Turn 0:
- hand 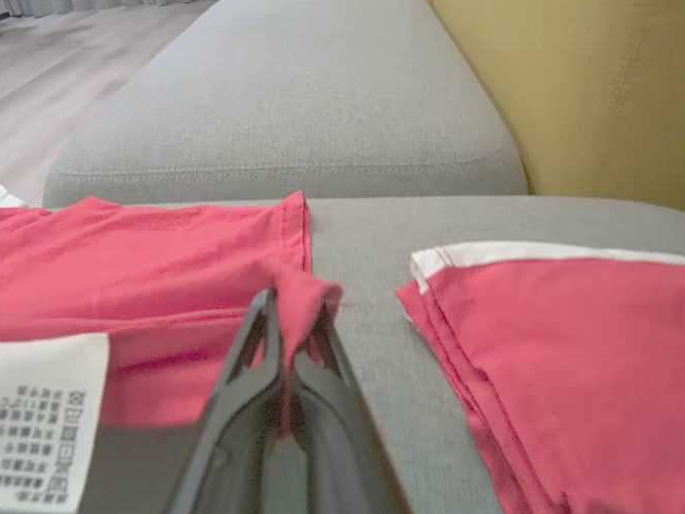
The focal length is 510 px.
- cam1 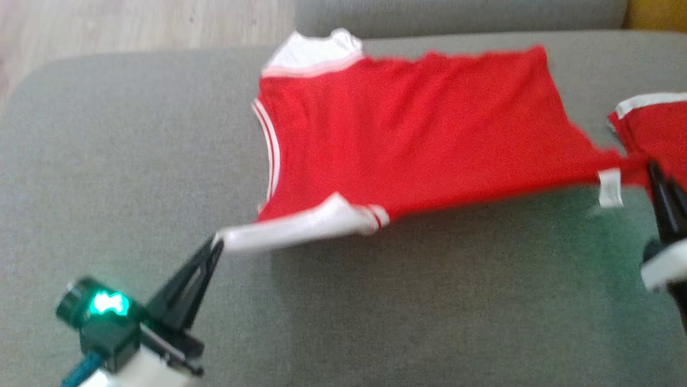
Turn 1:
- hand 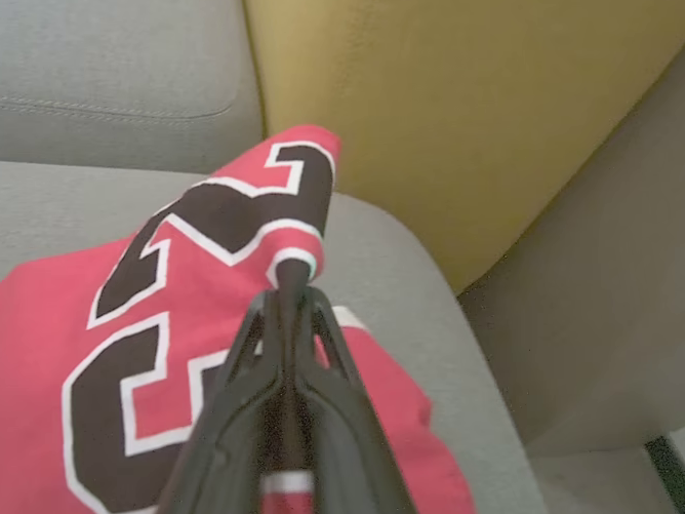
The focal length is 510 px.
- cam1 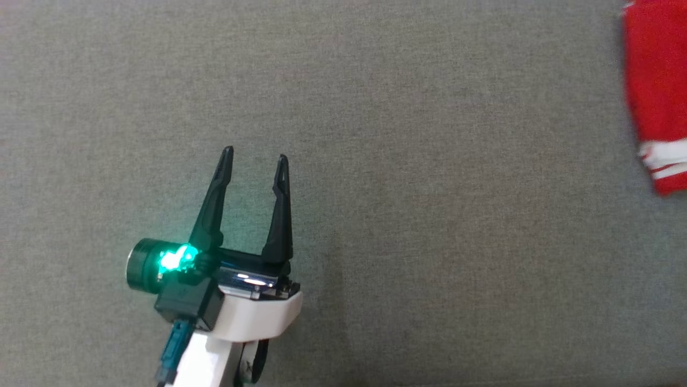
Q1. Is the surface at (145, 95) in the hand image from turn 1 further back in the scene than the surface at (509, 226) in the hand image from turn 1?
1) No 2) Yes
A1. 1)

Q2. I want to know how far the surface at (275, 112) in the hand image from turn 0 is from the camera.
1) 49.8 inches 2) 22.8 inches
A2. 2)

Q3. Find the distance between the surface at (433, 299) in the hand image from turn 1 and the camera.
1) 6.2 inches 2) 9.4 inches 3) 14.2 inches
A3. 3)

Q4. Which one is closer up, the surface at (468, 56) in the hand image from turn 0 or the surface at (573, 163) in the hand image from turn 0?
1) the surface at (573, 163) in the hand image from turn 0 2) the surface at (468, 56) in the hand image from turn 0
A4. 1)

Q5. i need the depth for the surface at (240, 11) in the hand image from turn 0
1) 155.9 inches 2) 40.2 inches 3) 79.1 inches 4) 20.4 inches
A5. 2)

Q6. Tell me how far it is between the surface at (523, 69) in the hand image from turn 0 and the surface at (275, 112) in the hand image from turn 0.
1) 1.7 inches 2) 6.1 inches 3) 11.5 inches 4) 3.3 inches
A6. 3)

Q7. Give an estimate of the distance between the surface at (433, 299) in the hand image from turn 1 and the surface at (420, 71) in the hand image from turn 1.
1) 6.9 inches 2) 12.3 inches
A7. 1)

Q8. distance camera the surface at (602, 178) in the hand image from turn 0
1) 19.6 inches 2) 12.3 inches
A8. 1)

